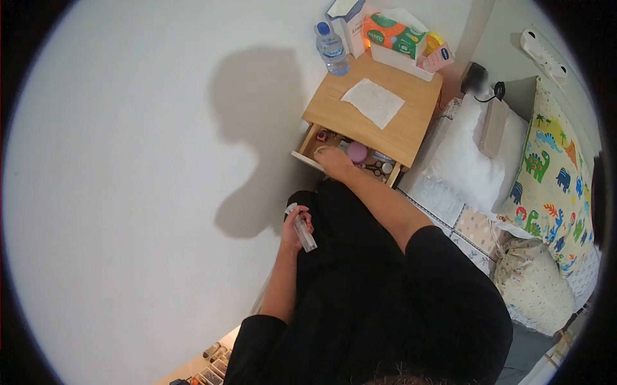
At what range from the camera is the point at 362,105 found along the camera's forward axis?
0.56 metres

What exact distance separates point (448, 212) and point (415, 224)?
0.908 ft

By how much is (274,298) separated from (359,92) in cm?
66.4

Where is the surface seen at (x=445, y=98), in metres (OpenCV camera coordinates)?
(0.583, -0.433, 0.586)

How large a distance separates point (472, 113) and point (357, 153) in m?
0.41

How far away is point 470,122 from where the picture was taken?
0.37 m

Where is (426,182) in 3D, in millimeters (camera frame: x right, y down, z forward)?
(373, -58, 523)

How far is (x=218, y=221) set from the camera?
0.56m

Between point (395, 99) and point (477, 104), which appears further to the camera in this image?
point (395, 99)

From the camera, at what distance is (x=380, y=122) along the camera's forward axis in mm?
545

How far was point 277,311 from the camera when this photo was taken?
16.44 inches

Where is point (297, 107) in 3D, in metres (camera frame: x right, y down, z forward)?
(-0.028, -0.310, 0.599)

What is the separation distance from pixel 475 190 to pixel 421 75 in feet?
1.33

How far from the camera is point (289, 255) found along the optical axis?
55.0cm

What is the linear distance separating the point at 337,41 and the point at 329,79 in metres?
0.18

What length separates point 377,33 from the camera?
403mm

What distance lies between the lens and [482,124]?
344mm

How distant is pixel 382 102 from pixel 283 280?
609 mm

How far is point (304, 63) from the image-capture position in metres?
0.47
